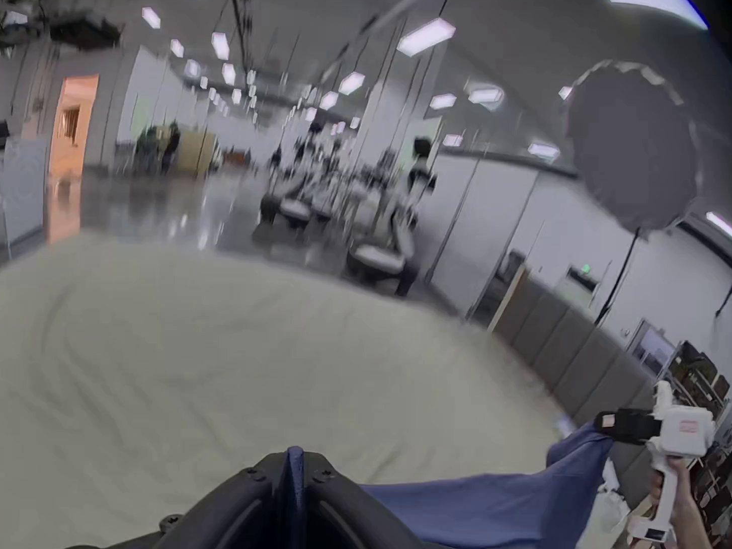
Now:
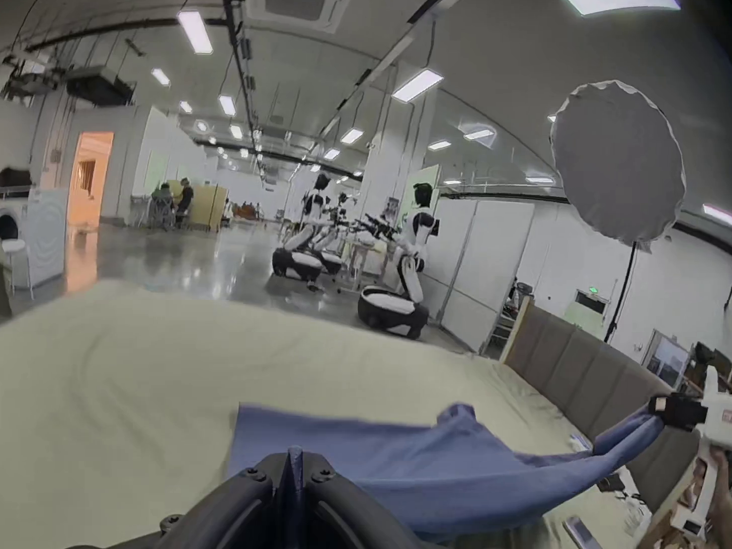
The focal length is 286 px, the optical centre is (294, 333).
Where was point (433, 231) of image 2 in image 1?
[428, 188]
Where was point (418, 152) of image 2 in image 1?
[420, 107]
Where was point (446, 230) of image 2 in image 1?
[442, 188]
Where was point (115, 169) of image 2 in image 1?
[99, 115]
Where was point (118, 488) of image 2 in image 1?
[85, 473]
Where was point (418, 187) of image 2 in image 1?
[416, 143]
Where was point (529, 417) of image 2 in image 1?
[514, 394]
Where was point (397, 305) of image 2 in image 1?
[386, 263]
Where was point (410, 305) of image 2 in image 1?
[400, 263]
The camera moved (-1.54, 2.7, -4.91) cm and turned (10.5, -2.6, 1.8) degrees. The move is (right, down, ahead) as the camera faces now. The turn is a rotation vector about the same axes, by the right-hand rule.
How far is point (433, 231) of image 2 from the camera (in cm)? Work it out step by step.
Same point in image 1: (428, 188)
Lens distortion: too large to triangulate
Depth ≈ 248.1 cm
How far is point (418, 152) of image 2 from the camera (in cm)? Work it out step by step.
Same point in image 1: (420, 107)
Lens distortion: too large to triangulate
Depth ≈ 516.9 cm
